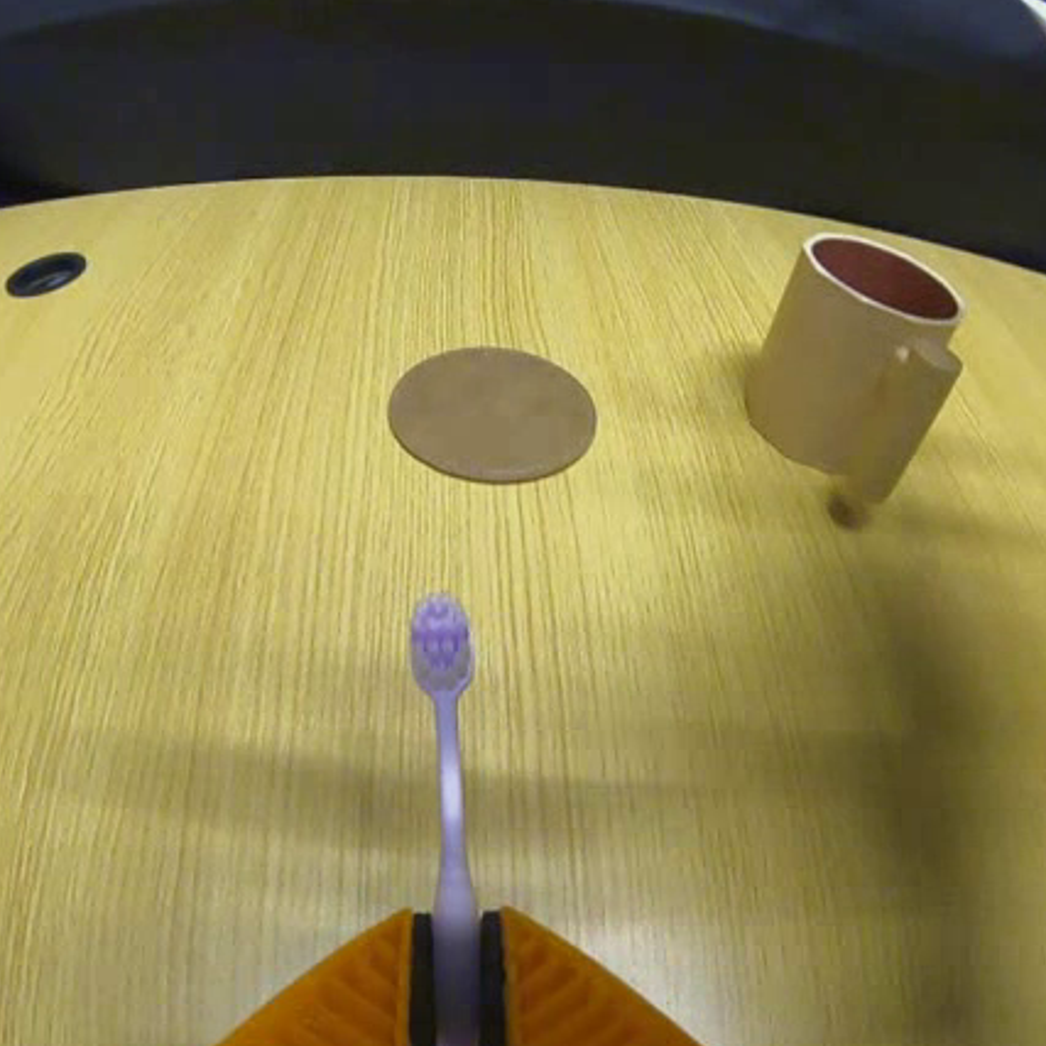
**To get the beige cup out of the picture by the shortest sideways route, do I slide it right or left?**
Right

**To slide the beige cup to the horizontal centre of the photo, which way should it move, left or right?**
Left

